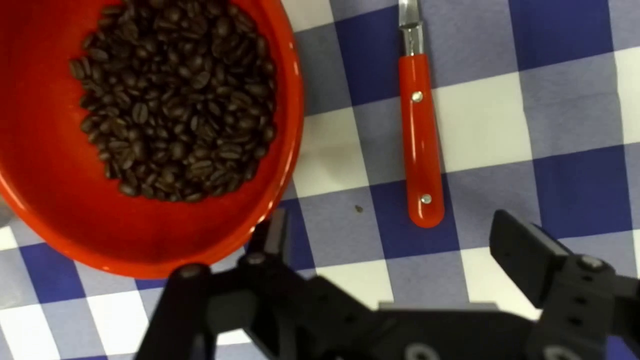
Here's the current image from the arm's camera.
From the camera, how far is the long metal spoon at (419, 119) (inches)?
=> Roughly 7 in
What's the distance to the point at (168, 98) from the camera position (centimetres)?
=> Roughly 19 cm
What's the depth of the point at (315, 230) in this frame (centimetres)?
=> Roughly 21 cm
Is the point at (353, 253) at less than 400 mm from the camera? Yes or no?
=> Yes
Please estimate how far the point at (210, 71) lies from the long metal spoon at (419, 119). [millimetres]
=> Roughly 106 mm
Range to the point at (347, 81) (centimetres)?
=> Roughly 19 cm
